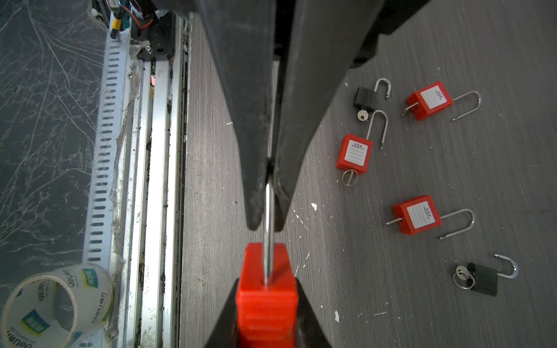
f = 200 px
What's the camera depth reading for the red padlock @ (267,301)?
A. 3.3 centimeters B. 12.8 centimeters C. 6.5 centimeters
C
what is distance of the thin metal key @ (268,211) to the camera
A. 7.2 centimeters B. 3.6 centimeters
A
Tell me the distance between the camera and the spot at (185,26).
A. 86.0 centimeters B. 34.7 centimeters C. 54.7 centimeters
B
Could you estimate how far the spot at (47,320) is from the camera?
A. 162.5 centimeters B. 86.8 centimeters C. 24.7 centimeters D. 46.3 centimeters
C
